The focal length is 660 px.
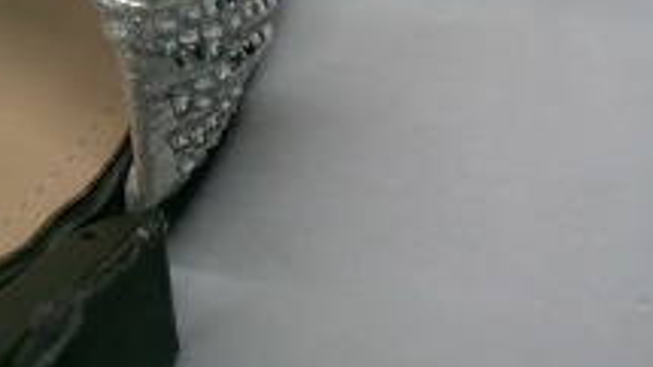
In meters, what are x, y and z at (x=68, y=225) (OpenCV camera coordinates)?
(-0.036, 0.006, 0.098)

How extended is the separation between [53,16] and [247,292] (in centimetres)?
5.7

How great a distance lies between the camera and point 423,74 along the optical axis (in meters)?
0.13

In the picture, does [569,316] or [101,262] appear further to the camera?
[569,316]

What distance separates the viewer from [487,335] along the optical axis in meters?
0.10

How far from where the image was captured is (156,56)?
0.09 meters

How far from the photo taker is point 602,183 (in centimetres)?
11.6

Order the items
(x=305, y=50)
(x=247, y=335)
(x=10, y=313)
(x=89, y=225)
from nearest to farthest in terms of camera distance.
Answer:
1. (x=10, y=313)
2. (x=89, y=225)
3. (x=247, y=335)
4. (x=305, y=50)

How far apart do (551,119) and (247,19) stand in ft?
0.20

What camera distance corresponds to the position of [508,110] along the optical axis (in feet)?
0.41

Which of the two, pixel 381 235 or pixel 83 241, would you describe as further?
pixel 381 235

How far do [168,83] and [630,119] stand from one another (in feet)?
0.28

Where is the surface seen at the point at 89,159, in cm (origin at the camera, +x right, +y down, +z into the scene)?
(-3.5, -0.3, 10.2)

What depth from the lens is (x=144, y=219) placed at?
9.0 cm

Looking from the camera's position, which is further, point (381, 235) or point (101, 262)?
point (381, 235)

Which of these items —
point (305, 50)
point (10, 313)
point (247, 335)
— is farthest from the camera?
point (305, 50)

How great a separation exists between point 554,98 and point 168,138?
0.239ft

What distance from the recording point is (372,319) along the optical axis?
10.8 centimetres

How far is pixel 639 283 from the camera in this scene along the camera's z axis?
106 mm

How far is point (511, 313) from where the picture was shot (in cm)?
10.6

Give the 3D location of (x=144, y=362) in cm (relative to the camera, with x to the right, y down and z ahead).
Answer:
(-2.2, 2.2, 8.3)

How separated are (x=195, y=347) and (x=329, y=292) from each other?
0.075 ft
